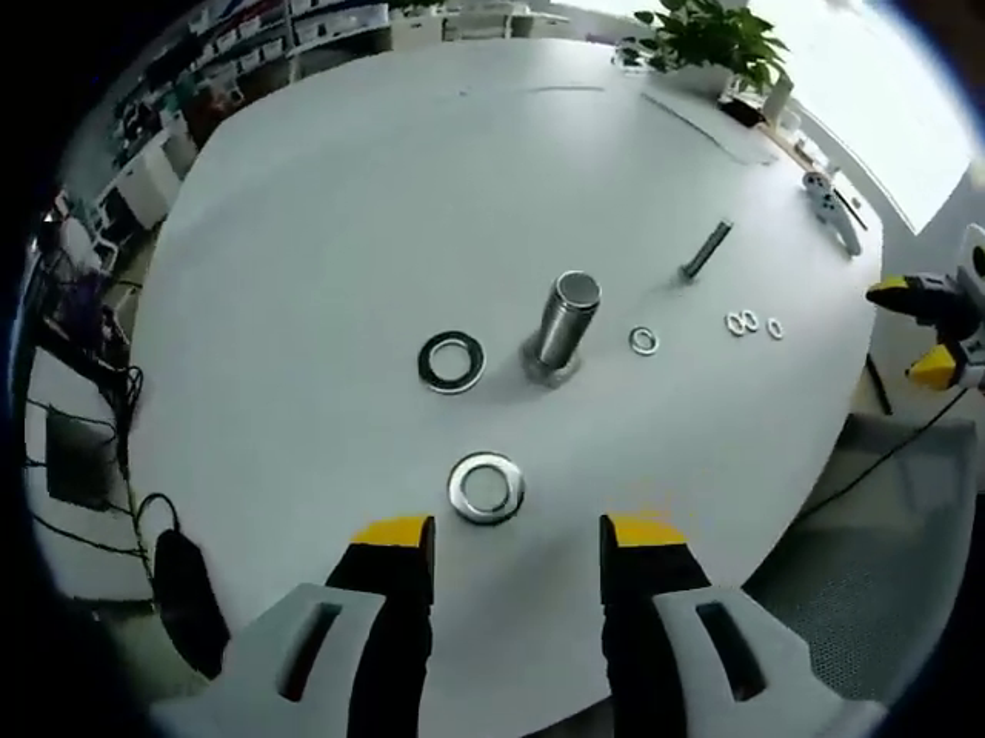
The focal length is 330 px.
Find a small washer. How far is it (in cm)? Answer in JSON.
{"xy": [453, 337], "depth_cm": 17.9}
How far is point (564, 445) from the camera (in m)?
0.162
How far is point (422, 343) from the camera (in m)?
0.177
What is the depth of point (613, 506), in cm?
15.1
